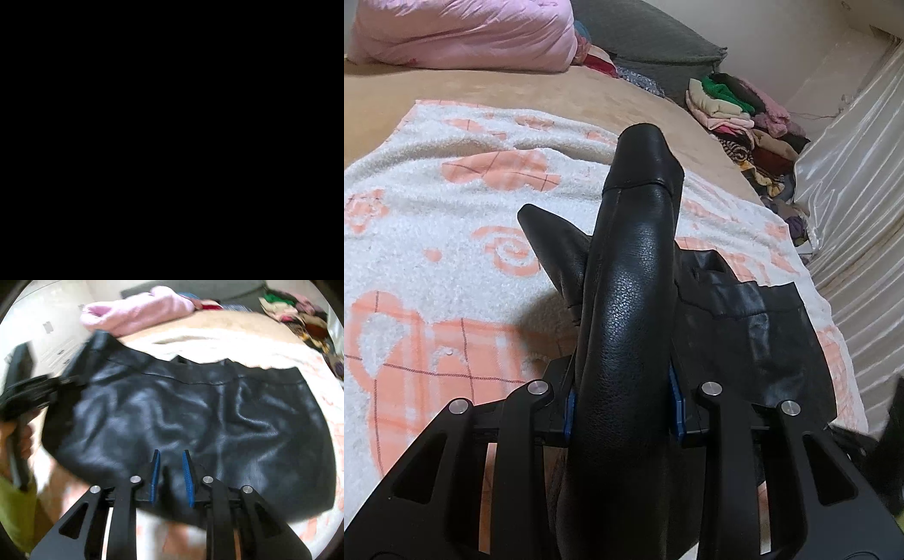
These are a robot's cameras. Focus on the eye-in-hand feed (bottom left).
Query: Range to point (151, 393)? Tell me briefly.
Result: Measured from the camera, point (151, 393) is 184mm away.
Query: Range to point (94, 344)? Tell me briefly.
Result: Measured from the camera, point (94, 344) is 175mm away.
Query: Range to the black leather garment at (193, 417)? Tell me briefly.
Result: Measured from the camera, the black leather garment at (193, 417) is 152mm away.
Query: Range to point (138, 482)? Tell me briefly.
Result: Measured from the camera, point (138, 482) is 68mm away.
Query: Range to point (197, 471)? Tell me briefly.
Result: Measured from the camera, point (197, 471) is 82mm away.
